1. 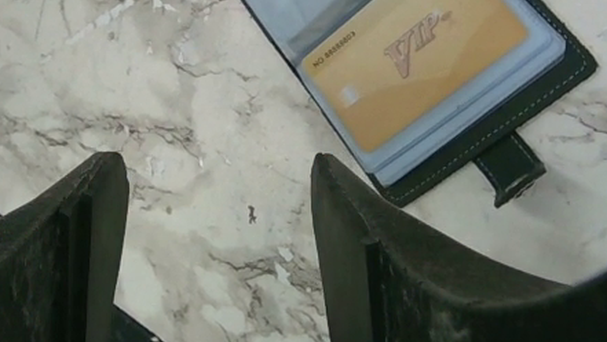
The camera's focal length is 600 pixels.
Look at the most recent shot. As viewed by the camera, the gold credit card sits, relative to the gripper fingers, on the right.
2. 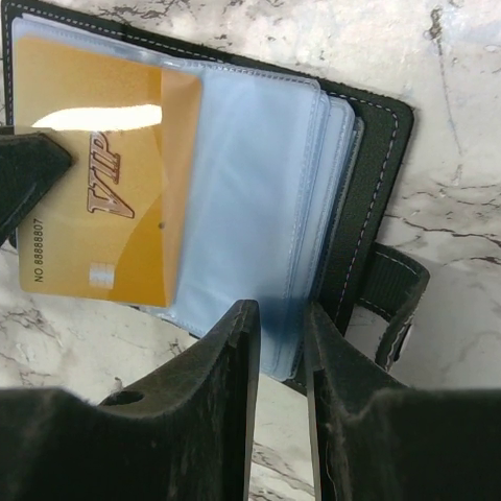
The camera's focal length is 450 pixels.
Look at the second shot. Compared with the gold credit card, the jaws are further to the right in the image.
